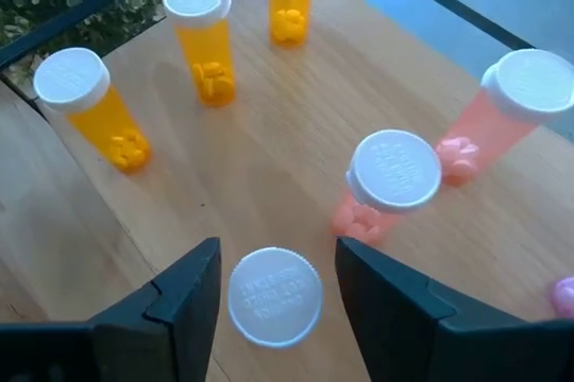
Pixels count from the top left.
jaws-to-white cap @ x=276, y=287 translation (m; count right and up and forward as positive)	(-0.004, -0.001, -0.018)
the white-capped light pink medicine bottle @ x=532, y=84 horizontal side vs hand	right
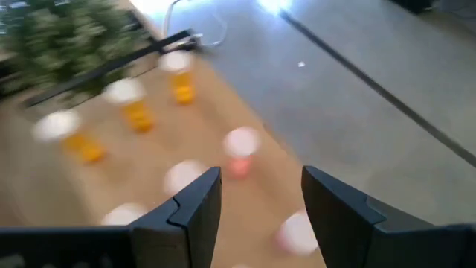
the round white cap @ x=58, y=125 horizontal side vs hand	left
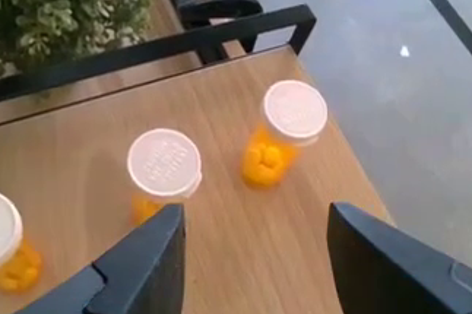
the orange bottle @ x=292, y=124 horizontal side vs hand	right
